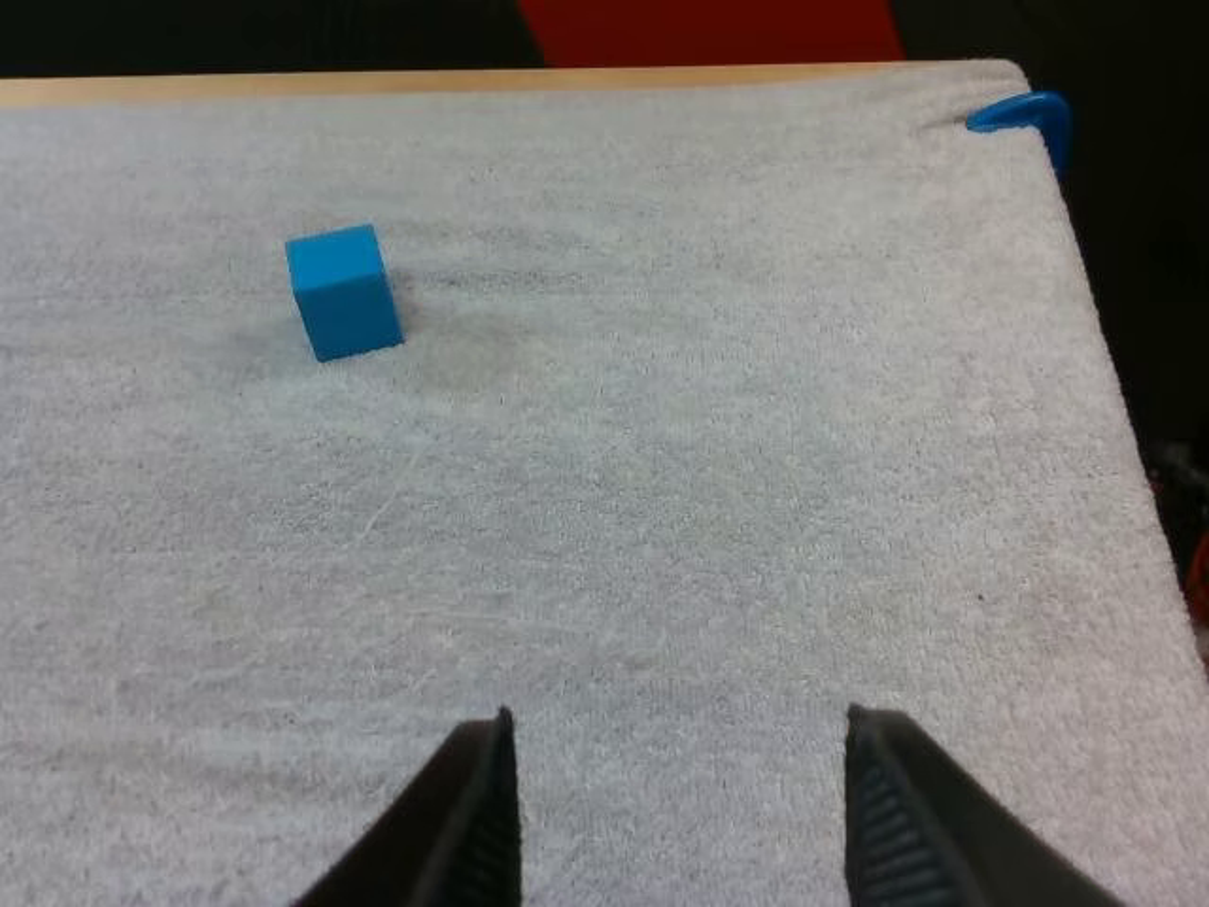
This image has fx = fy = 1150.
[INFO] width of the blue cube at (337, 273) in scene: 3.8 centimetres
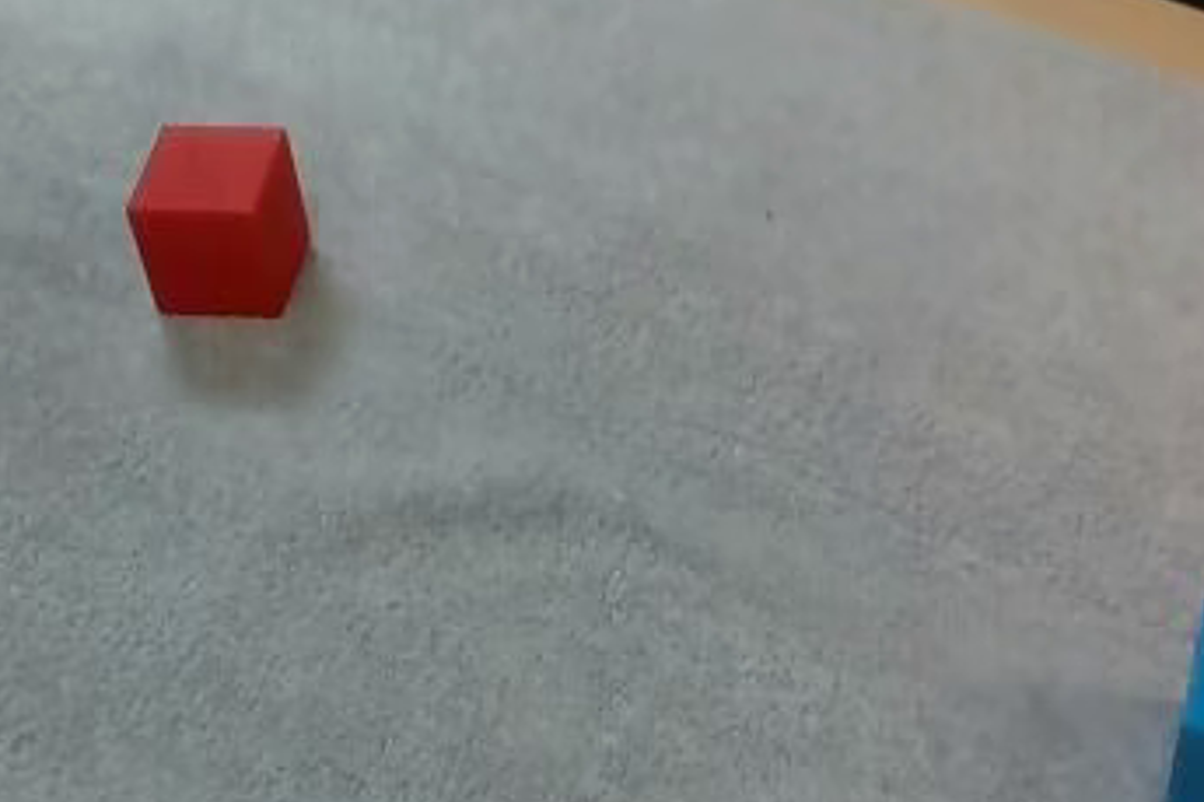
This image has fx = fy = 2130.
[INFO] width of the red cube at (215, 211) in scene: 5.4 centimetres
